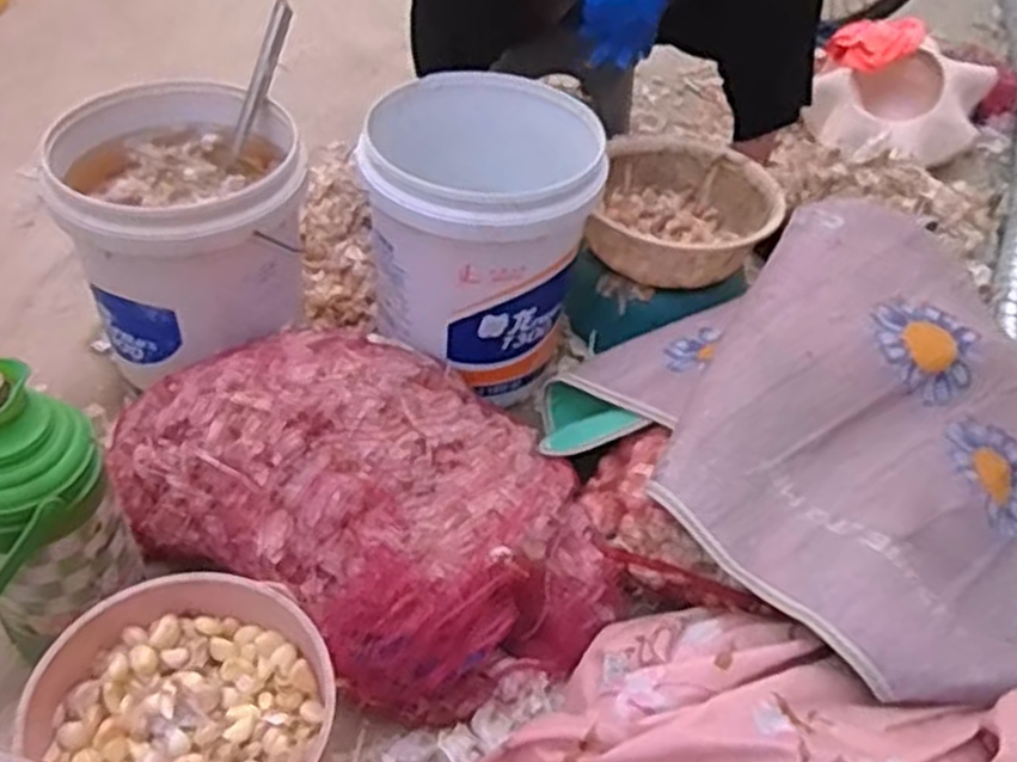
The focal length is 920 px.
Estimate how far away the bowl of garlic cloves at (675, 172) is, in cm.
143.5
